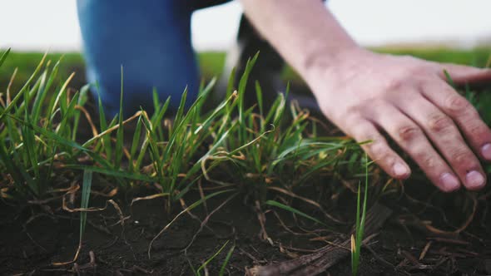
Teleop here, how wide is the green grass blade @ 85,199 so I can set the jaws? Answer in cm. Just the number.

0.5

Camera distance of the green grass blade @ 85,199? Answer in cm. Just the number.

38.7

